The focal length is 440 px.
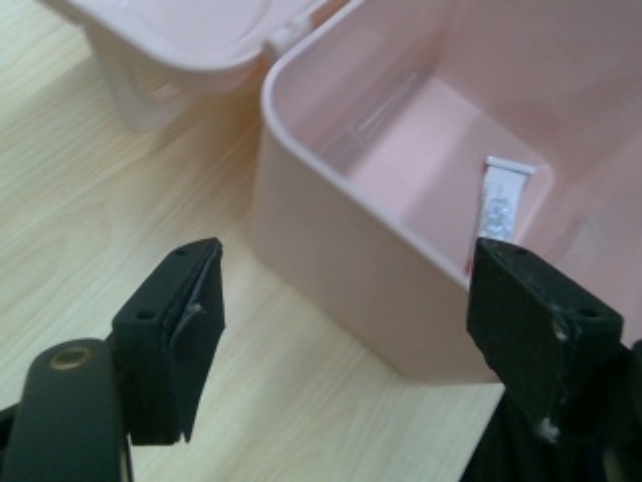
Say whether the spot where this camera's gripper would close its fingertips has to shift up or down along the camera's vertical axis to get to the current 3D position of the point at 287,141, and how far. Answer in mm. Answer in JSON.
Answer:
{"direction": "up", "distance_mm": 40}

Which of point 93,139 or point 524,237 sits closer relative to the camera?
point 93,139

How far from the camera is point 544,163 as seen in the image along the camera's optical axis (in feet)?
1.097

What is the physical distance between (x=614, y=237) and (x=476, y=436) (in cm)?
13.1

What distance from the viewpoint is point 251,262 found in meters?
0.257

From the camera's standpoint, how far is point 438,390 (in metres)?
0.257

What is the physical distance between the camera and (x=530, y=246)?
29.9 cm

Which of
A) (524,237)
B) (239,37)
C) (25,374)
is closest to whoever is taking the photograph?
(239,37)

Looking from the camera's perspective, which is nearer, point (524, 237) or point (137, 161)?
point (137, 161)

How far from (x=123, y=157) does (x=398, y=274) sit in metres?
0.188

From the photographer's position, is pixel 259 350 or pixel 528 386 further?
pixel 259 350

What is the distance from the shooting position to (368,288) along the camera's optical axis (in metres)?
0.189

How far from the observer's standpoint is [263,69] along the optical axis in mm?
163

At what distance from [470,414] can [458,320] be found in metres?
0.128

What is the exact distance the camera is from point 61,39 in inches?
10.87

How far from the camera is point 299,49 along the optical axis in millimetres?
157

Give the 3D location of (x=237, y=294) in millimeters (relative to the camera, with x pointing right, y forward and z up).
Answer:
(-48, 249, -30)

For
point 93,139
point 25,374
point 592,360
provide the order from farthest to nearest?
1. point 93,139
2. point 25,374
3. point 592,360

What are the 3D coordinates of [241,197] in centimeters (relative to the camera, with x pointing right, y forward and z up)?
(-5.0, 27.0, 2.7)

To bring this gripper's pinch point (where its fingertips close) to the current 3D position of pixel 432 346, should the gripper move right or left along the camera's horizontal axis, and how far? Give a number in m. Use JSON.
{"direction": "right", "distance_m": 0.043}

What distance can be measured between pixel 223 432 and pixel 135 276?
0.317 feet

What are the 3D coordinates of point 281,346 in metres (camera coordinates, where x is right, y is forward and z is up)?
(-0.022, 0.245, -0.059)

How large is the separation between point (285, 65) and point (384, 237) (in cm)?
7.0

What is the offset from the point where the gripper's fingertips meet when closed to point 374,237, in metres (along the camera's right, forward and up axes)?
(0.013, 0.039, 0.009)

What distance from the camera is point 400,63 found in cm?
32.9

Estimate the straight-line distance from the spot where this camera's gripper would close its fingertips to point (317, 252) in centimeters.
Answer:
8.1
